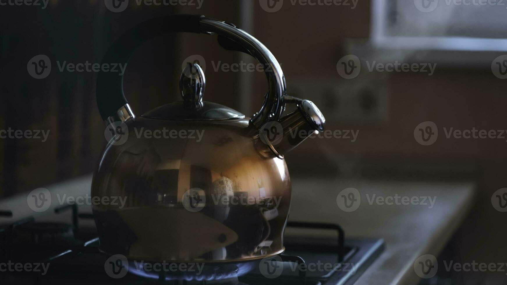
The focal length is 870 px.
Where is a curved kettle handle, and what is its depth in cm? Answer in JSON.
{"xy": [197, 25], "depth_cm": 84.6}
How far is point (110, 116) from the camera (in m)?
0.880
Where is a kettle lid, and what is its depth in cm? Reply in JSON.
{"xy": [193, 101], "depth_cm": 86.1}
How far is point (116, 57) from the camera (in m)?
0.877
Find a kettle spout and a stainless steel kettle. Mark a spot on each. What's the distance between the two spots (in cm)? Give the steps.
Kettle spout: at (299, 126), depth ~ 84.9 cm
Stainless steel kettle: at (197, 161), depth ~ 80.6 cm
Offset across the image ~ 10.2 cm
Depth offset = 84.9 - 80.6 = 4.3 cm
Distance = sqrt(offset across the image**2 + depth offset**2) = sqrt(10.2**2 + 4.3**2) = 11.1 cm
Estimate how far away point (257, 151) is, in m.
0.836
